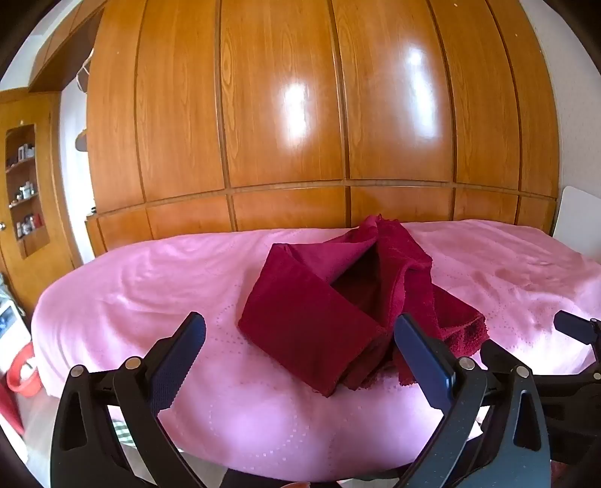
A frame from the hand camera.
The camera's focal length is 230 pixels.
Can you estimate how far pixel [310, 302] is from pixel [416, 414]?
Options: 18.6 cm | 72.6 cm | 36.7 cm | 9.4 cm
18.6 cm
How far apart are pixel [212, 151] and pixel [397, 107] in real space, point to point?
Options: 40.8 cm | 60.2 cm
60.2 cm
What's the distance to pixel [240, 154] from the camera position?
Options: 139.1 cm | 31.2 cm | 65.9 cm
65.9 cm
distance from camera to pixel [310, 302]?
Options: 25.8 cm | 12.4 cm | 17.9 cm
25.8 cm
Depth check: which is nearer the camera, pixel [397, 107] or pixel [440, 279]?
Options: pixel [440, 279] | pixel [397, 107]
pixel [440, 279]
Nearer to camera: pixel [212, 151], or pixel [416, 414]?
Options: pixel [212, 151] | pixel [416, 414]
pixel [416, 414]
what is distance of pixel [348, 106] to the camera
Options: 14.1 cm | 58.6 cm | 28.8 cm | 119.2 cm
58.6 cm
I need the actual distance from pixel [348, 106] to pixel [240, 154], not the on-screen one.
Options: 17.8 cm | 74.8 cm | 36.5 cm
36.5 cm
